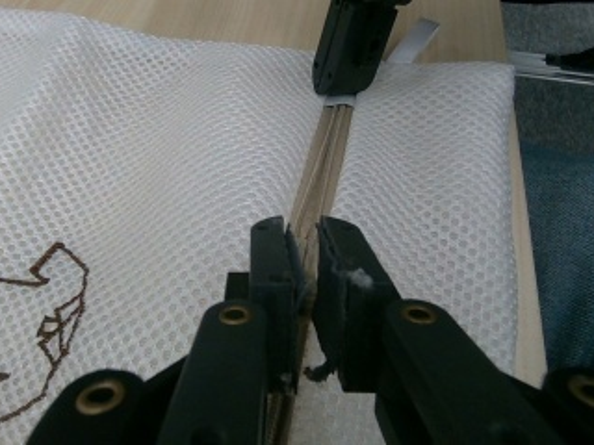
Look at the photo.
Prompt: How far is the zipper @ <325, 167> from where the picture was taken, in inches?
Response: 6.6

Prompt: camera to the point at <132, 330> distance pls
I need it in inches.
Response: 5.3

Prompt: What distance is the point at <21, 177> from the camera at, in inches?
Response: 6.1

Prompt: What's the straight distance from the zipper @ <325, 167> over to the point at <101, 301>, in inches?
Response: 4.0

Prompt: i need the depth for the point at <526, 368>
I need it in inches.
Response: 5.5

